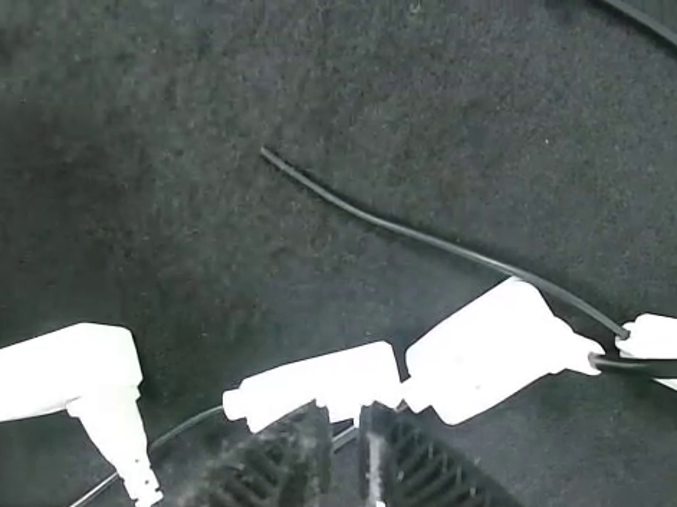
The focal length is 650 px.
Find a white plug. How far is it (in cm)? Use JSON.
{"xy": [309, 384], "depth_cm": 20.5}
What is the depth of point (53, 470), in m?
0.231
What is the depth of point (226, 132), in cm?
20.8
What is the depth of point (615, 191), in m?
0.218
